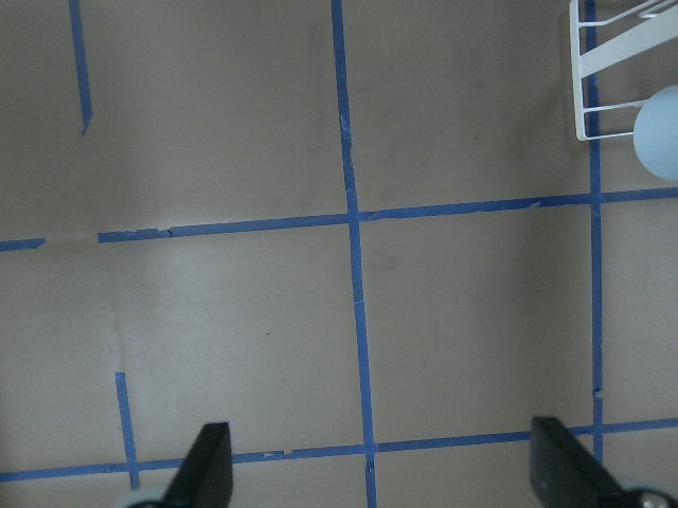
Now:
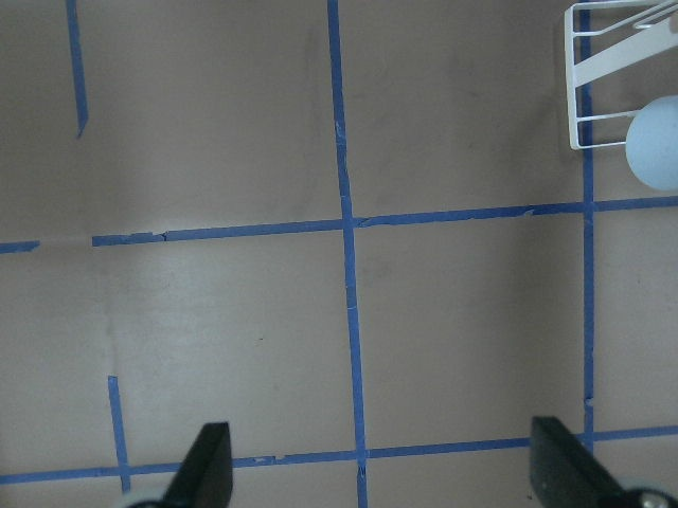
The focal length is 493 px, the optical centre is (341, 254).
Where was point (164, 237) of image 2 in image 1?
[170, 233]
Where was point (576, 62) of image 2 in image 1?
[582, 53]
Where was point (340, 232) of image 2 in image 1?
[346, 226]
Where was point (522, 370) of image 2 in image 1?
[530, 363]
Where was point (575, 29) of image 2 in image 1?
[581, 19]
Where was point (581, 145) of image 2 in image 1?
[587, 136]
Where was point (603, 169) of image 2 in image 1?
[610, 160]
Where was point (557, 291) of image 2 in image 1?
[565, 283]
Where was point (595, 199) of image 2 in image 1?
[603, 190]
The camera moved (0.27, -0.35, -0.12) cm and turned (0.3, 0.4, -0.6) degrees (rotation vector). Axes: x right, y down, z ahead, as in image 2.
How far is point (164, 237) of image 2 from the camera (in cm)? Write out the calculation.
In image 1: (170, 233)
Lens distortion: small
Without the rotation = (170, 233) rotated by (-0.3, -0.4, 0.6) degrees = (166, 234)
Disparity in y = 234 - 237 = -3 px, too small to triangulate
Estimated depth ≈ 48.2 cm
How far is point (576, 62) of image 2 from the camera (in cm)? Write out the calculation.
In image 1: (582, 53)
Lens distortion: small
Without the rotation = (582, 53) rotated by (-0.3, -0.4, 0.6) degrees = (579, 59)
Disparity in x = 579 - 576 = 3 px, too small to triangulate
Estimated depth ≈ 47.0 cm
